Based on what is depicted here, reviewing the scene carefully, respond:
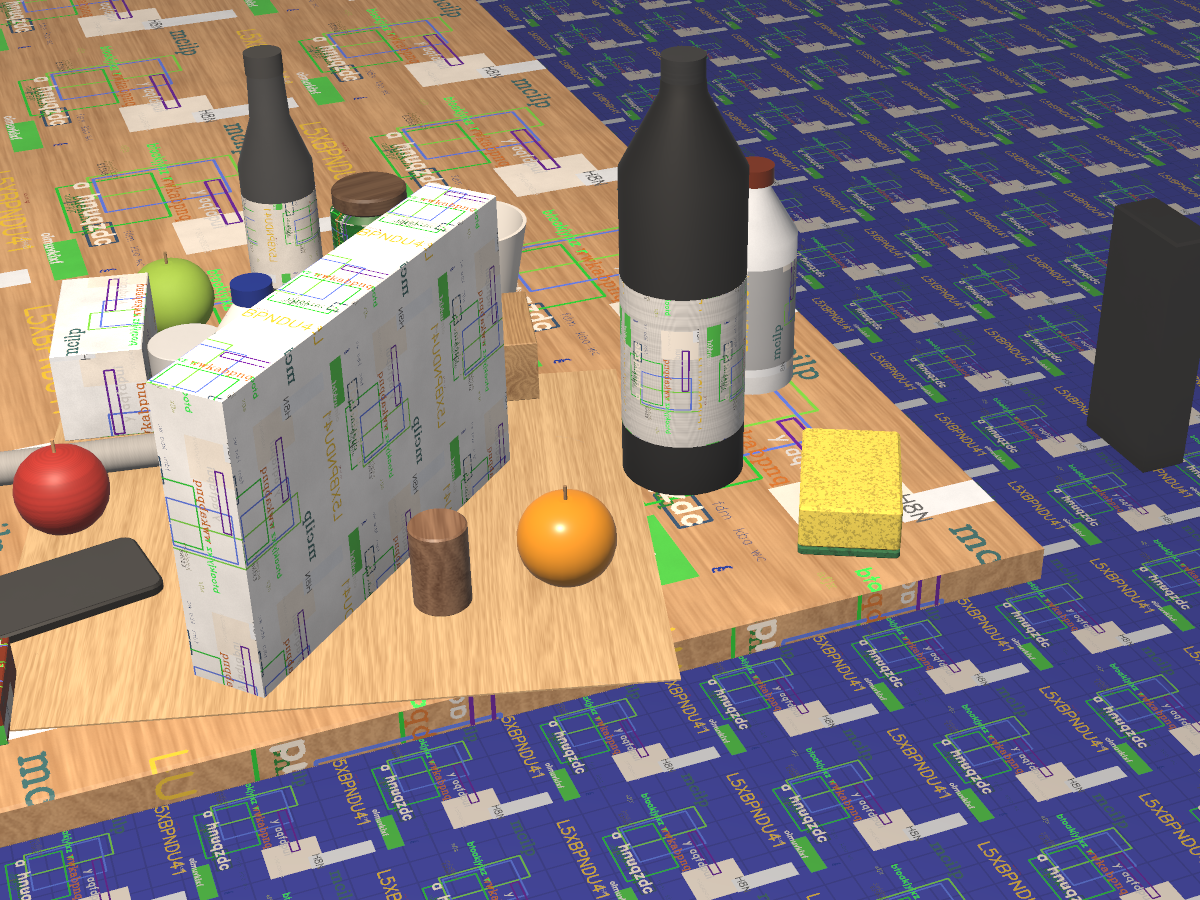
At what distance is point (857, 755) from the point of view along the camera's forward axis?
247.6 centimetres

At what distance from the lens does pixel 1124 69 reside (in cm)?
455.1

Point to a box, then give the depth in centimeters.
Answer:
(103,356), 141.2 centimeters

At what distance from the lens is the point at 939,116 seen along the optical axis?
4.33 metres

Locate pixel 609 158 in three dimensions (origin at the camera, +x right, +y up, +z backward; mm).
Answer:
(9, 287, -1885)

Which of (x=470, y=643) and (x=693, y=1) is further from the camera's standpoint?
(x=693, y=1)

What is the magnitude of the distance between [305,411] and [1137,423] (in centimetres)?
213.3

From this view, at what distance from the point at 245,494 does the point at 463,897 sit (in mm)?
1272

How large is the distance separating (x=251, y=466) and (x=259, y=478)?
1.3 cm

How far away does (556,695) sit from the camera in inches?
47.54

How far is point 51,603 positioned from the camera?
125.2 centimetres

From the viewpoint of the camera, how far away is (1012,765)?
2.45 metres

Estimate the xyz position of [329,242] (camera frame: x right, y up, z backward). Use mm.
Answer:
(-245, 188, -1735)

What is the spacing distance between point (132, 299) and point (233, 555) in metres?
0.42

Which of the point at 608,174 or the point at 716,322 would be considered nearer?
the point at 716,322

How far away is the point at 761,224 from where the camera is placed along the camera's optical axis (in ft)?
4.66

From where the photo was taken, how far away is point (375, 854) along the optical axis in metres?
2.34

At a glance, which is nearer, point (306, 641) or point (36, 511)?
point (306, 641)
